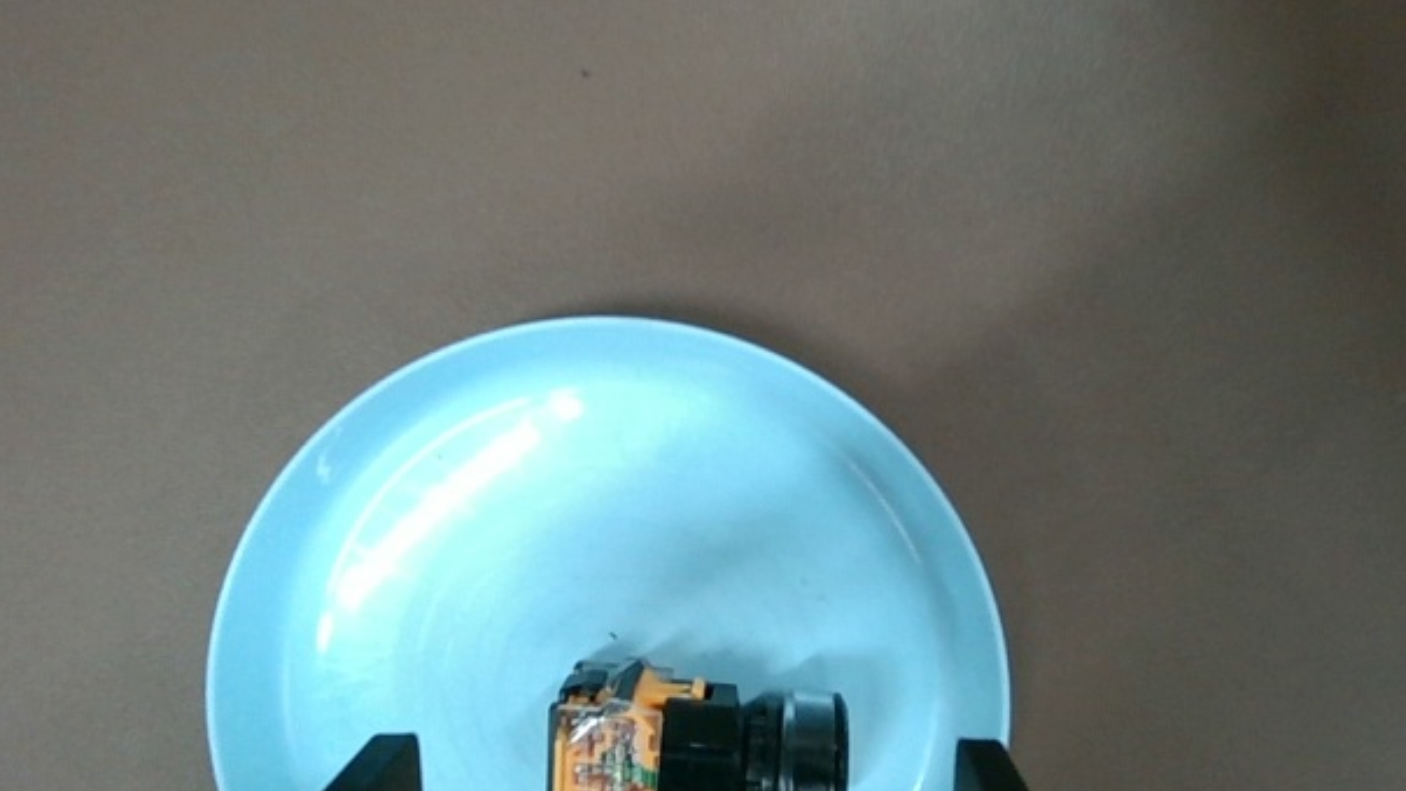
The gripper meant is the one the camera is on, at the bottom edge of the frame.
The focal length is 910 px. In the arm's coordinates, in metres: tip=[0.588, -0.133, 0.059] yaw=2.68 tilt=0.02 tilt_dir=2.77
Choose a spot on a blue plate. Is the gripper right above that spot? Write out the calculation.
Blue plate: at (558, 493)
Spot straight below the gripper: (694, 712)
Offset right in the picture ≈ -0.032 m
Offset up in the picture ≈ 0.048 m
Picture right, in the arm's axes = (cos(yaw), sin(yaw)) = (cos(2.68), sin(2.68)) = (-0.895, 0.445)
Picture up, in the arm's axes = (-sin(yaw), cos(yaw)) = (-0.445, -0.895)
Move = offset right · picture right + offset up · picture up = -0.032 · (-0.895, 0.445) + 0.048 · (-0.445, -0.895) = (0.007, -0.057) m
New position = tip + move = (0.588, -0.133) + (0.007, -0.057) = (0.595, -0.190) m
Length of the move = √(0.007² + (-0.057)²) = 0.057 m
Lined up (within 0.02 m)? 0.057 ≥ 0.02, so no
